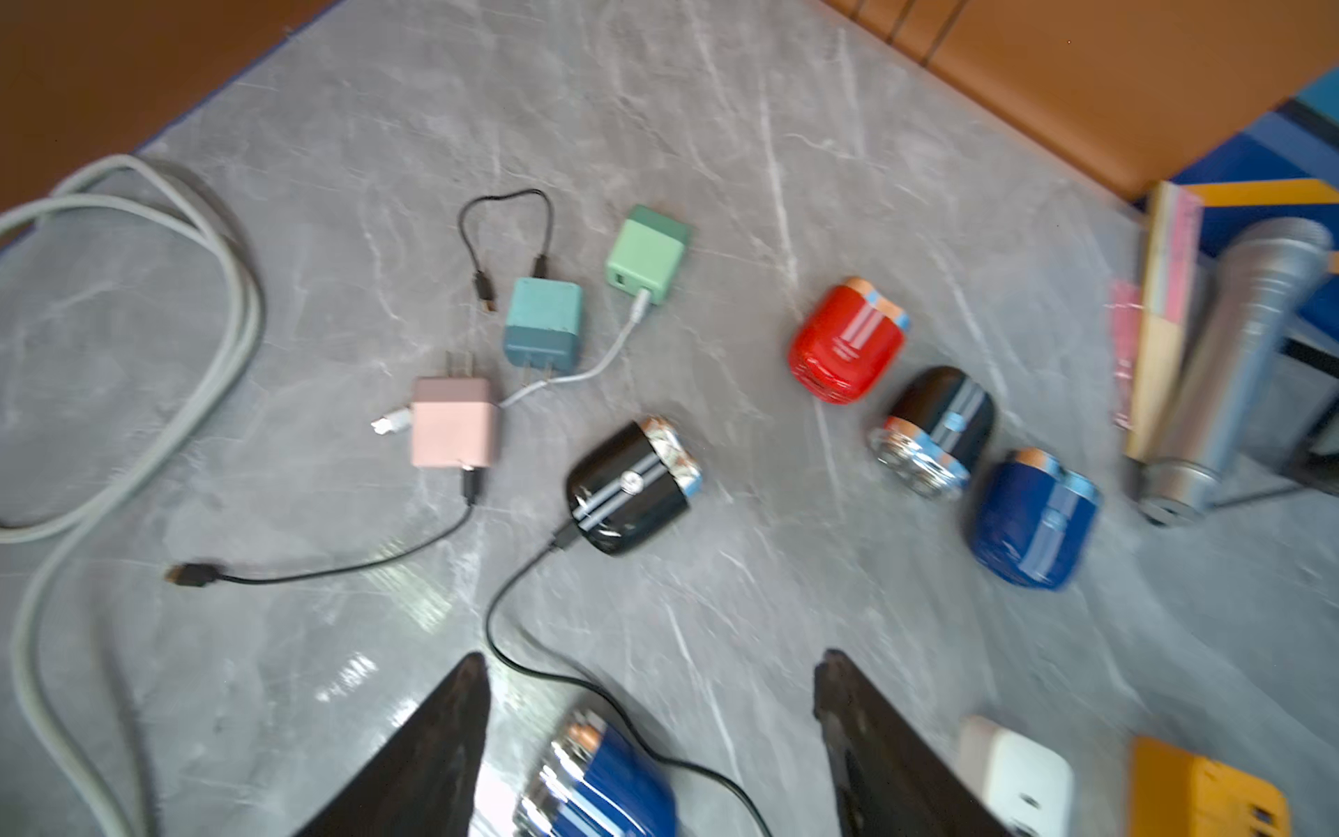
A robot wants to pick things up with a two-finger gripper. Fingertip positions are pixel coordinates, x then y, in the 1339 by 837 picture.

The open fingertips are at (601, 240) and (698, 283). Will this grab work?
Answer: Yes

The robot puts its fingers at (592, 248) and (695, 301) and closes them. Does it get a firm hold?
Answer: Yes

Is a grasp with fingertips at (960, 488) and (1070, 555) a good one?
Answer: Yes

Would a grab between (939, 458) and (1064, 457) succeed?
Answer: No

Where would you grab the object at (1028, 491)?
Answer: [[1015, 602], [1020, 446]]

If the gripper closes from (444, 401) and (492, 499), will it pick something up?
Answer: No

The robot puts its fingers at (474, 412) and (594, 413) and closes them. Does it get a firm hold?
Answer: No

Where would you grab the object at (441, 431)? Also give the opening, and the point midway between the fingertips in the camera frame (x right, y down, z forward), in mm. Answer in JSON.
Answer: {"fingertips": [[407, 448], [518, 450]], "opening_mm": 62, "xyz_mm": [-109, 21, 267]}

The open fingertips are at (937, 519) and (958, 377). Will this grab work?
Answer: Yes

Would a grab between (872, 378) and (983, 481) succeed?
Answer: No

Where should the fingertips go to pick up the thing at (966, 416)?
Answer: [[898, 500], [918, 365]]

